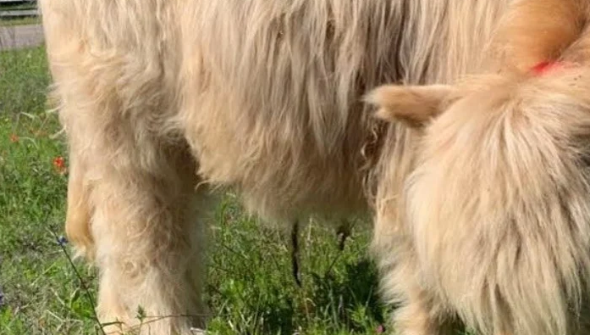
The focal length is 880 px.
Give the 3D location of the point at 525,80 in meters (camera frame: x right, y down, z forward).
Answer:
(0.61, -0.23, 2.28)

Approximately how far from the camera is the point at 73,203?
3.99m

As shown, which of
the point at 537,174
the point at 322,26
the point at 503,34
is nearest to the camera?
the point at 537,174

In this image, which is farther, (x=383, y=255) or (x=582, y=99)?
(x=383, y=255)

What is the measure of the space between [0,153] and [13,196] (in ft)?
2.17

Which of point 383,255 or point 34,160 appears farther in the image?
point 34,160

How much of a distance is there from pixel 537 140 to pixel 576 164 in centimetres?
12

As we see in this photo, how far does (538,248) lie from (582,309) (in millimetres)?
260

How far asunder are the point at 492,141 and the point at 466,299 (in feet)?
1.33

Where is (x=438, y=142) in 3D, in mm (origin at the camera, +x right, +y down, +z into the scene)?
(379, -64, 2301)

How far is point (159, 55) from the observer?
3.37m

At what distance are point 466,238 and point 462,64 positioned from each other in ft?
2.74

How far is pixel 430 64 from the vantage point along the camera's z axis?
9.69ft

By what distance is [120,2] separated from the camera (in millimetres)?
3348

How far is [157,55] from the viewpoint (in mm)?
3368

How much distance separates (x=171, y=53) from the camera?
11.0ft

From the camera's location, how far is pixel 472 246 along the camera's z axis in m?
2.15

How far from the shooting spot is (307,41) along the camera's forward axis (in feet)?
9.98

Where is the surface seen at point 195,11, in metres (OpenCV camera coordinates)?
(-0.36, -0.57, 3.22)

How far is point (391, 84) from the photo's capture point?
2983 mm

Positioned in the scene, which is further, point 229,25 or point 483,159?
point 229,25

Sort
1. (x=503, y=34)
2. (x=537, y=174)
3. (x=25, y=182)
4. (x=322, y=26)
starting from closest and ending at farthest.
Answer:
(x=537, y=174), (x=503, y=34), (x=322, y=26), (x=25, y=182)

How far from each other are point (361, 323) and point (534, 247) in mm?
1596
